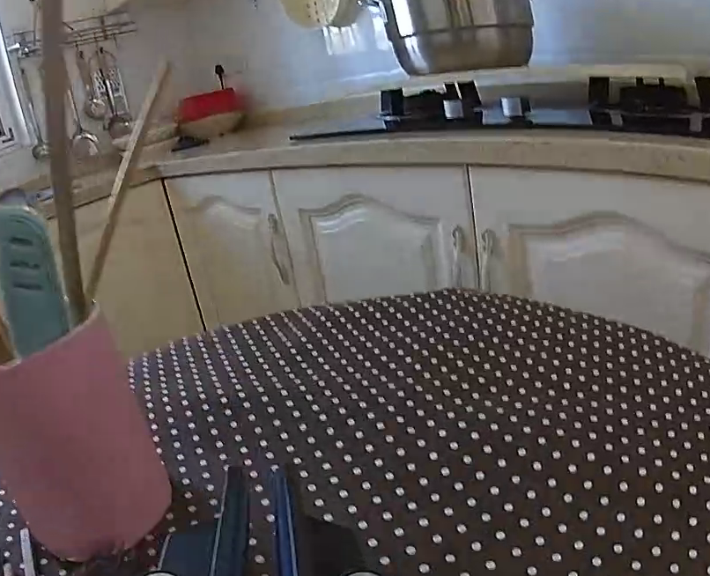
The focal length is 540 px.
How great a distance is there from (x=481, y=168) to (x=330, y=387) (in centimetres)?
46.5

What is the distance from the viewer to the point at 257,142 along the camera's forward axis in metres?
1.158

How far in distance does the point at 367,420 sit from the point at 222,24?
182.5 centimetres

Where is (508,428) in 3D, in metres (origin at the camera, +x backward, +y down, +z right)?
(-0.273, 0.071, 0.083)

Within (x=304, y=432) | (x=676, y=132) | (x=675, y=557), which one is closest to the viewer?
(x=675, y=557)

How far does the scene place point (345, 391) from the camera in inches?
13.00

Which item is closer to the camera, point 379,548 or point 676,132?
point 379,548

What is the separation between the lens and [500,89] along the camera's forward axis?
2.839 ft

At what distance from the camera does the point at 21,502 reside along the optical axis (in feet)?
0.685

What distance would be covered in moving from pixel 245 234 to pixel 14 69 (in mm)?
1080

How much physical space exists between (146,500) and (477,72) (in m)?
0.767

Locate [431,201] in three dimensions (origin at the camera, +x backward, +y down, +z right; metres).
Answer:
(-0.778, -0.126, 0.112)

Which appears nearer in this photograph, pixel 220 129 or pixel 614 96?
pixel 614 96

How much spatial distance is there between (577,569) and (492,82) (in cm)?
83.1

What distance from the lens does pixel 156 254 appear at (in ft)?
4.154

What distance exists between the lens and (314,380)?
349 millimetres

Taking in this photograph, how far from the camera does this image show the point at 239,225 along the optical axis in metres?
1.116

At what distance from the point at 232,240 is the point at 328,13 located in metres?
0.743

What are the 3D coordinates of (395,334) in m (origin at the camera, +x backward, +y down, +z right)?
(-0.395, 0.033, 0.030)

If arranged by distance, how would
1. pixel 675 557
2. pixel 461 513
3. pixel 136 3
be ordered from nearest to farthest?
pixel 675 557, pixel 461 513, pixel 136 3

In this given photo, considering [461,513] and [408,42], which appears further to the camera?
[408,42]

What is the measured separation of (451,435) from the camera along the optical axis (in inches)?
10.86

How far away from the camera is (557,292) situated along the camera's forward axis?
2.273ft
